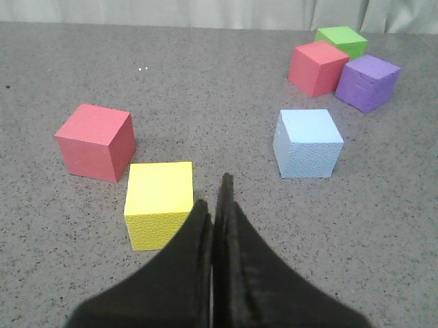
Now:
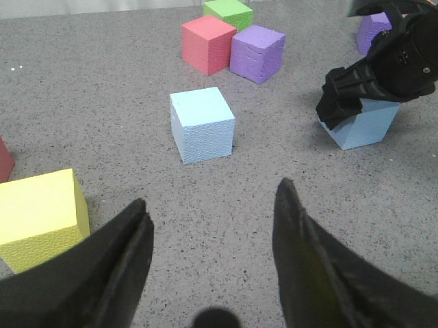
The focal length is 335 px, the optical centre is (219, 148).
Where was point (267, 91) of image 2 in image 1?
[373, 122]
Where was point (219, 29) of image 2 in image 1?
[332, 55]
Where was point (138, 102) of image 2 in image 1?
[243, 113]
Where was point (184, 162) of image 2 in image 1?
[282, 176]
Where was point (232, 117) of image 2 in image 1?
[340, 141]
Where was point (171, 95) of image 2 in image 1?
[281, 111]
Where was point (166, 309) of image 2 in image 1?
hidden
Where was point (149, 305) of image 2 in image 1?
hidden
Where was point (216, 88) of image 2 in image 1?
[326, 111]
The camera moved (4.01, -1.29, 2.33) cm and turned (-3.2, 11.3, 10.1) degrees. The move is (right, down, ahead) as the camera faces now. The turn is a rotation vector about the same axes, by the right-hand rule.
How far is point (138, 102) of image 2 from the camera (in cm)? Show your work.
Match in image 1: (243, 113)
Lens distortion: small
Corrected for the turn = (243, 113) rotated by (3.2, -11.3, -10.1) degrees = (169, 96)
Shift in x = 169 - 138 = 31 px
Pixels from centre = 169 - 219 = -50 px
Depth = (focal length · move right - pixels from centre · move ahead) / shift = (335 · 4.01 - (-50) · 2.33) / 31 = (1343.35 - (-116.5)) / 31 = 1459.85 / 31 = 47.1 cm
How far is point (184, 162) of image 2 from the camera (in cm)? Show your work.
Match in image 1: (282, 176)
Lens distortion: small
Corrected for the turn = (282, 176) rotated by (3.2, -11.3, -10.1) degrees = (218, 151)
Shift in x = 218 - 184 = 34 px
Pixels from centre = 218 - 219 = -1 px
Depth = (focal length · move right - pixels from centre · move ahead) / shift = (335 · 4.01 - (-1) · 2.33) / 34 = (1343.35 - (-2.33)) / 34 = 1345.68 / 34 = 39.6 cm
